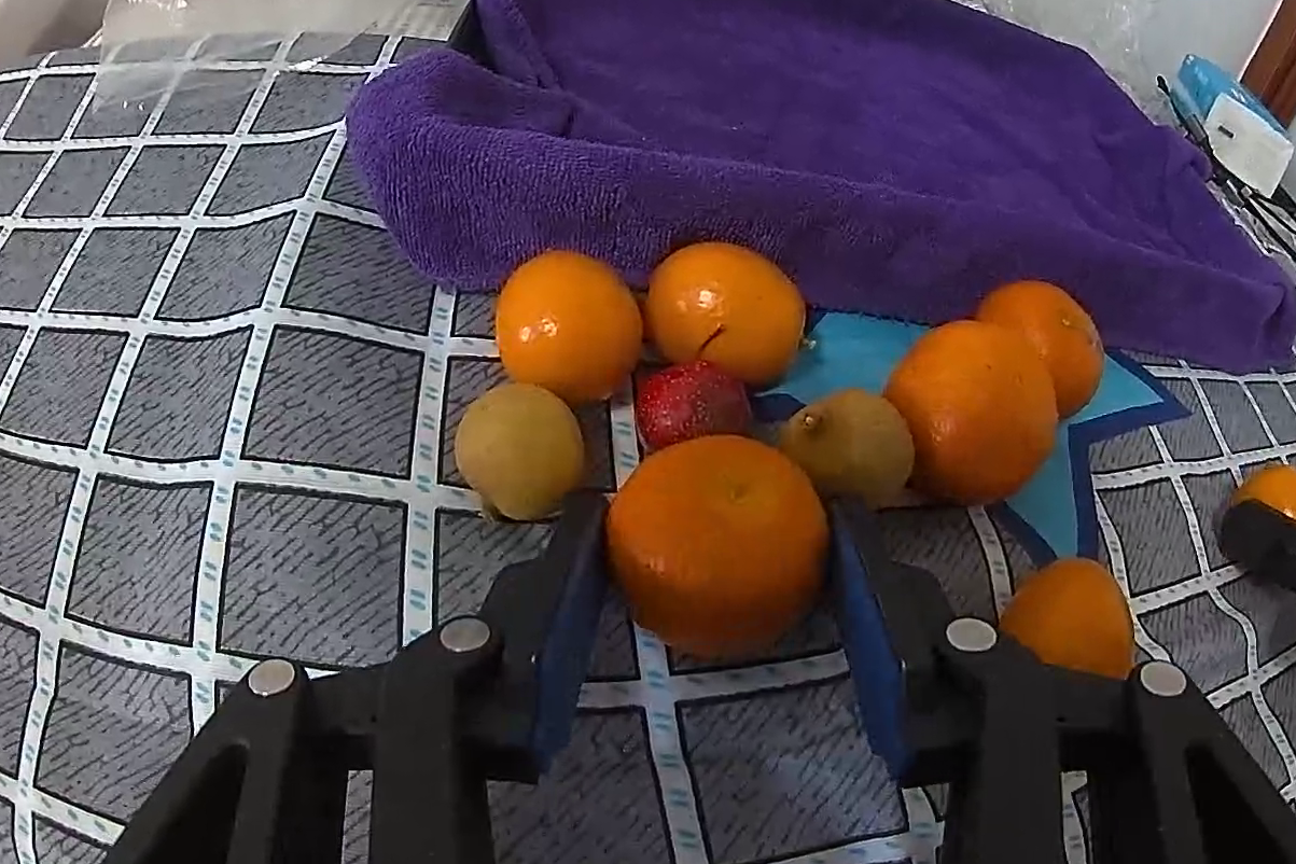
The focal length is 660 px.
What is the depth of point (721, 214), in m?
0.15
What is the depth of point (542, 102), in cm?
18.4
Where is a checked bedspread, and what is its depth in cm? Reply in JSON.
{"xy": [190, 368], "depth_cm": 11.7}
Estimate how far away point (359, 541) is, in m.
0.11
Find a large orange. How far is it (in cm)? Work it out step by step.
Pixel: (718, 543)
Endpoints: (615, 581), (825, 511)
Span in pixels = sqrt((825 - 615)^2 + (581 - 511)^2) = 221 px
Physical span: about 3.6 cm
Depth = focal length * physical span / span in pixels = 660 * 3.6 / 221 = 10.8 cm
